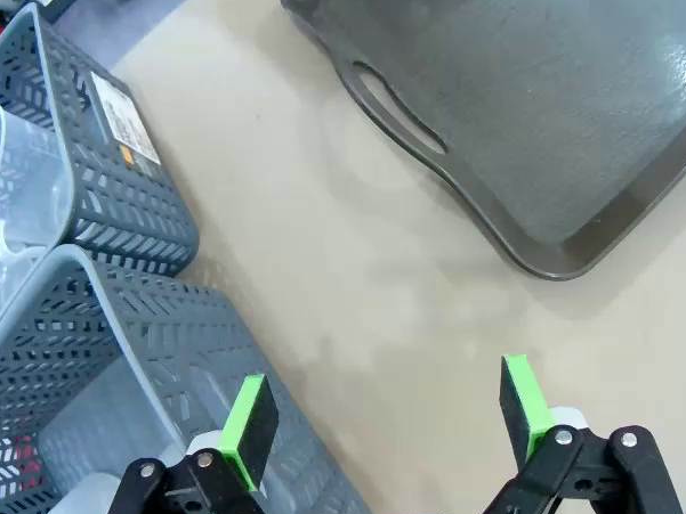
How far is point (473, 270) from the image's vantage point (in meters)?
0.236

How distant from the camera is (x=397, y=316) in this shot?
24.4 cm

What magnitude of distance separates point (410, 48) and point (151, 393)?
0.831 ft

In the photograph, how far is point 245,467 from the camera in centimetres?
10.2

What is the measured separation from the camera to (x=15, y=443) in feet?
0.913

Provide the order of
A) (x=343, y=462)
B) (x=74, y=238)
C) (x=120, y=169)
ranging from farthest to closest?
(x=343, y=462) → (x=120, y=169) → (x=74, y=238)

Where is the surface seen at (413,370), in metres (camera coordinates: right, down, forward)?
(0.042, 0.068, 0.239)

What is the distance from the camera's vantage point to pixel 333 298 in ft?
0.836

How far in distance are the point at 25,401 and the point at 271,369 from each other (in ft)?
0.670

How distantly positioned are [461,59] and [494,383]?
206 mm

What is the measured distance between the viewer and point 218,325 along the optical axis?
23.1 centimetres

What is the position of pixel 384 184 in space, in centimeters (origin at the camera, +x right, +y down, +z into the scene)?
(2.5, -4.5, 25.4)

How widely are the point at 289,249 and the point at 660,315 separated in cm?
24.4

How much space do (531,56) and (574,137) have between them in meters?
0.063

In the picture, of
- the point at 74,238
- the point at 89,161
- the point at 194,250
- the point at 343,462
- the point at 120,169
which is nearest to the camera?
the point at 74,238

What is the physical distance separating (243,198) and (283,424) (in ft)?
0.492

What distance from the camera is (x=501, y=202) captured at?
23.2 centimetres

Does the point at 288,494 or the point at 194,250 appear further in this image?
the point at 194,250

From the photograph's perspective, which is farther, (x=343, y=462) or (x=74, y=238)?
(x=343, y=462)

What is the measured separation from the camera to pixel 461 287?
0.237 metres

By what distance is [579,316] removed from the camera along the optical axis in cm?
21.8

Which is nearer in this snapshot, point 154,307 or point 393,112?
point 154,307

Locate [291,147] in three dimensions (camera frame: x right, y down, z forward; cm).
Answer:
(-3.5, -7.4, 27.2)
